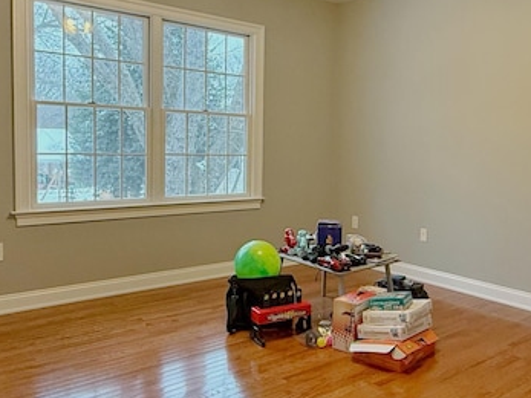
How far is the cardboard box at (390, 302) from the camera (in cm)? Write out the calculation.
Endpoints: (367, 302), (413, 299)
Real size: about 27.2 cm
Apparent size = sqrt((413 - 367)^2 + (302 - 299)^2) = 46 px
Focal length: about 510 px
Distance = focal length * real size / apparent size = 510 * 27.2 / 46 = 301.6 cm
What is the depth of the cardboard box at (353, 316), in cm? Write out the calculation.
Endpoints: (367, 286), (333, 348)
Real size: about 42.1 cm
Apparent size = sqrt((367 - 333)^2 + (348 - 286)^2) = 71 px
Distance = focal length * real size / apparent size = 510 * 42.1 / 71 = 302.4 cm
